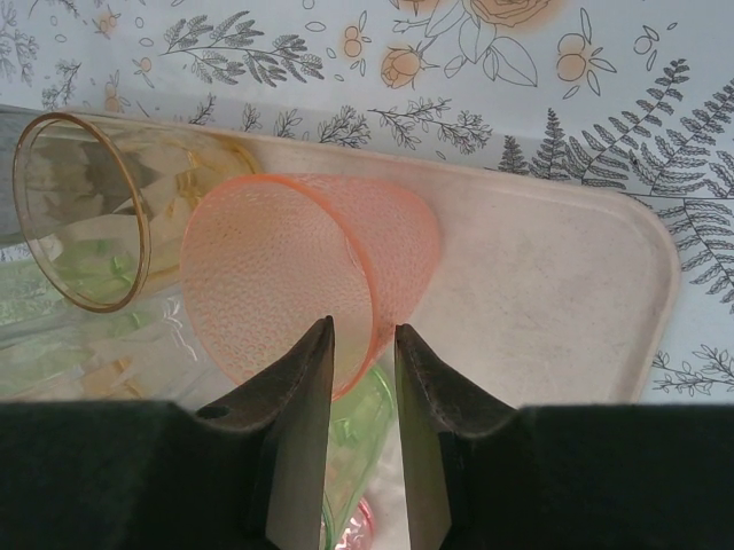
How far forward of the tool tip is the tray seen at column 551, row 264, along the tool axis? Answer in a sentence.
The axial distance from the jaws to the tray seen at column 551, row 264 is 4.9 centimeters.
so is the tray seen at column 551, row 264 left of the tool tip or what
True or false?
False
